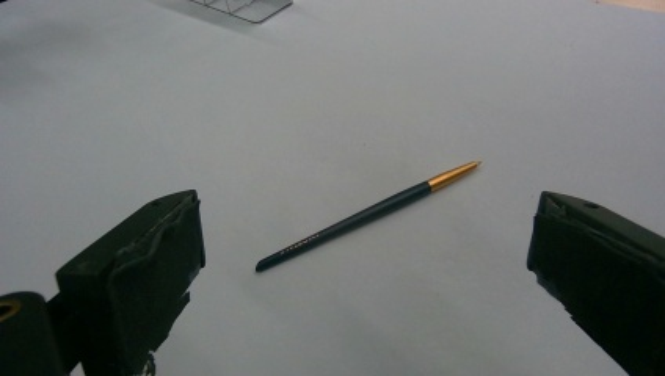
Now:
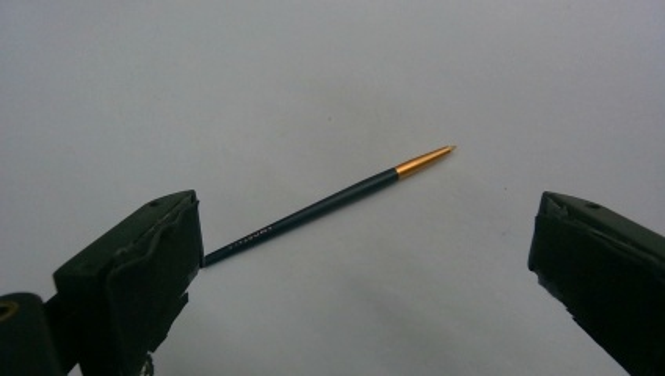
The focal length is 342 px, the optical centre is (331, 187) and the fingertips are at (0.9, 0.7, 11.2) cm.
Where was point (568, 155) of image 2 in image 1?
[586, 167]
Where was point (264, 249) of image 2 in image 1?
[313, 255]
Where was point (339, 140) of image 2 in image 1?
[374, 160]
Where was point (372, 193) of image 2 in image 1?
[407, 205]
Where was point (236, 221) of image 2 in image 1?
[285, 231]
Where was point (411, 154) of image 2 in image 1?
[442, 169]
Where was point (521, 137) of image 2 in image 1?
[540, 152]
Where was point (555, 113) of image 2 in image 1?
[570, 132]
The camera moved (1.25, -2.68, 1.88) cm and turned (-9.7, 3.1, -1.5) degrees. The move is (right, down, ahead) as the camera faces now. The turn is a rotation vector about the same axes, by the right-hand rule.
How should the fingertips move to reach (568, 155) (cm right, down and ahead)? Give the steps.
Same point in image 1: (586, 167)
Lens distortion: small
With the camera's turn undone = (586, 167) rotated by (9.7, -3.1, 1.5) degrees = (565, 116)
Shift in y = 116 - 155 = -39 px
Pixels from centre = 116 - 187 = -71 px
Depth = (focal length · move down - pixels from centre · move ahead) / shift = (342 · (-2.68) - (-71) · 1.88) / (-39) = (-916.56 - (-133.48)) / (-39) = -783.08 / (-39) = 20.1 cm
Right of the camera = (x - centre x) · depth / focal length = (568 - 331) · 20.1 / 342 = 13.9 cm
Down from the camera = (y - centre y) · depth / focal length = (155 - 187) · 20.1 / 342 = -1.9 cm
Offset = (right, down, depth) - fingertips = (13.9, -1.9, 20.1) - (0.9, 0.7, 11.2) = (13.0, -2.6, 8.9) cm
If I closed now, would that point be between the fingertips? no
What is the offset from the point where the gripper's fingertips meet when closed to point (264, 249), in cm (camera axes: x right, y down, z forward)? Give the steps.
Same point in image 1: (313, 255)
Lens distortion: small
With the camera's turn undone = (313, 255) rotated by (9.7, -3.1, 1.5) degrees = (294, 196)
Shift in y = 196 - 249 = -53 px
Pixels from centre = 196 - 187 = 9 px
Depth = (focal length · move down - pixels from centre · move ahead) / shift = (342 · (-2.68) - 9 · 1.88) / (-53) = (-916.56 - 16.92) / (-53) = -933.48 / (-53) = 17.6 cm
Right of the camera = (x - centre x) · depth / focal length = (264 - 331) · 17.6 / 342 = -3.4 cm
Down from the camera = (y - centre y) · depth / focal length = (249 - 187) · 17.6 / 342 = 3.2 cm
Offset = (right, down, depth) - fingertips = (-3.4, 3.2, 17.6) - (0.9, 0.7, 11.2) = (-4.3, 2.5, 6.4) cm
If I closed now, would that point be between the fingertips? no
